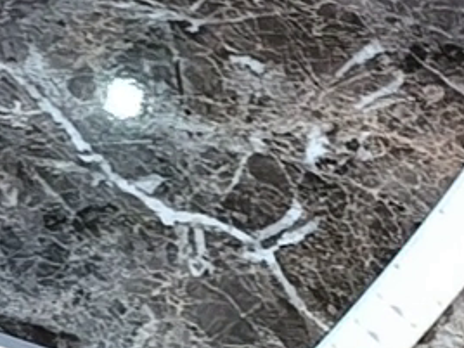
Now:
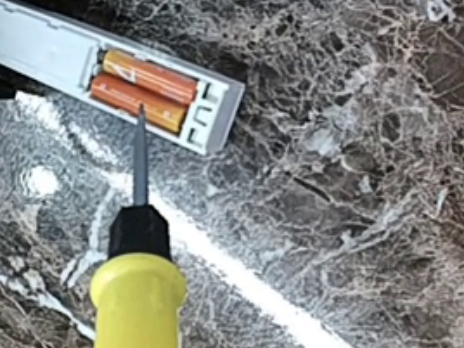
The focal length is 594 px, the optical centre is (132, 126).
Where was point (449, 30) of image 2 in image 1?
[211, 281]
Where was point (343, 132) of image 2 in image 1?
out of view
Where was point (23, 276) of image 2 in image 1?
out of view
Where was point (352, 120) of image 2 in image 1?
out of view
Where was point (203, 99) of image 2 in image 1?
out of view
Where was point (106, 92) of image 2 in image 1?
out of view
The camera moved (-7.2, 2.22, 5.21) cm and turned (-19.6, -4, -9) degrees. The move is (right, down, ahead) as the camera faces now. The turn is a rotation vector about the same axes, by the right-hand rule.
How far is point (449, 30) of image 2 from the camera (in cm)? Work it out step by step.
In image 1: (211, 281)
Lens distortion: too large to triangulate
Depth by eye ≈ 19.9 cm
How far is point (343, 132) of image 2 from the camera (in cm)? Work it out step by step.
In image 1: out of view, so can't triangulate
Depth by eye ≈ 22.2 cm
